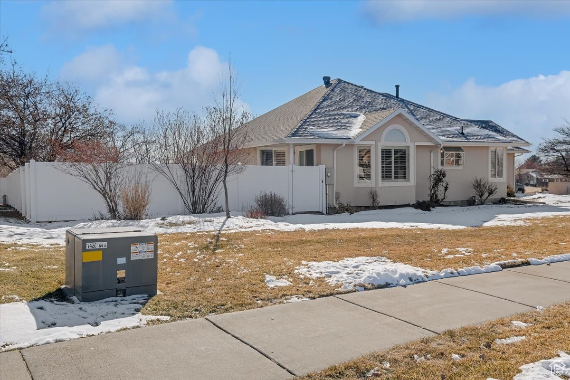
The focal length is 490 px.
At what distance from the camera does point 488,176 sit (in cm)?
2283

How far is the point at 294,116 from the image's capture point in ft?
70.1

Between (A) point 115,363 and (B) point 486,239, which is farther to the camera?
(B) point 486,239

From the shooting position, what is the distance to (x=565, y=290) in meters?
6.89

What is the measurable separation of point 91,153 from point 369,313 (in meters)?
12.0

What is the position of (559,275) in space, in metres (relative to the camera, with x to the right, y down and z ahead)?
(4.42, 1.37, 7.84)

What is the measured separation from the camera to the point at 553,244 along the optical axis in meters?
10.8

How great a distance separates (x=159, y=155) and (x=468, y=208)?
41.6 feet

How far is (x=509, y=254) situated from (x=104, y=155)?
11.8m

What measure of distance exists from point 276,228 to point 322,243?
3.05 meters

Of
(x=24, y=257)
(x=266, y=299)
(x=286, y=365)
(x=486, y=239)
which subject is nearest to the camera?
(x=286, y=365)

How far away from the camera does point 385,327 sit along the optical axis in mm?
5348

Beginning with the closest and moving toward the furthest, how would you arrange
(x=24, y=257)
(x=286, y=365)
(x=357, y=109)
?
(x=286, y=365), (x=24, y=257), (x=357, y=109)

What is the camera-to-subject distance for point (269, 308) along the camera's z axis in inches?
238

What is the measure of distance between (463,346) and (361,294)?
2202mm

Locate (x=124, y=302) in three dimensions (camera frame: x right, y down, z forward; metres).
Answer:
(-2.07, 1.46, 6.27)

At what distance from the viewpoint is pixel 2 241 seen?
11.1 m

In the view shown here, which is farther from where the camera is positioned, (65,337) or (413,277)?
(413,277)

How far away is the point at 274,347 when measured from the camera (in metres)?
4.79

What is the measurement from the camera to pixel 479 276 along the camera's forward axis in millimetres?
7789

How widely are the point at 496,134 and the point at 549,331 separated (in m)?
21.3

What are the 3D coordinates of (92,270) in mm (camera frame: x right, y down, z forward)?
(-2475, 1043, 6266)
